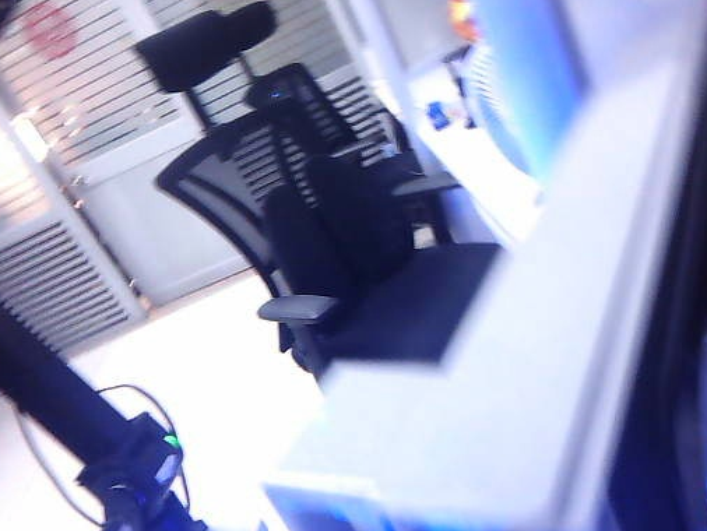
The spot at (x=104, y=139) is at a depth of 3.32 m.
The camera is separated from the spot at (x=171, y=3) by 3.00 m.
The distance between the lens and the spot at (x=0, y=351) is 0.52 m.
